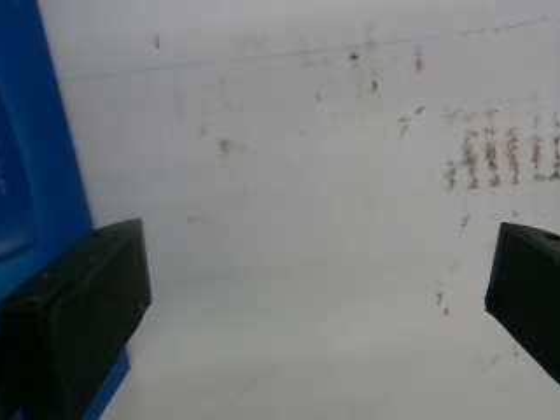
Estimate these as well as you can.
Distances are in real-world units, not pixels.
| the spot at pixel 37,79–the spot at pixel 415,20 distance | 177mm |
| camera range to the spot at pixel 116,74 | 184mm |
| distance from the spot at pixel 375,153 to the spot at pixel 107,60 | 140mm |
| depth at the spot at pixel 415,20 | 181mm |
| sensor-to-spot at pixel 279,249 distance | 205mm |
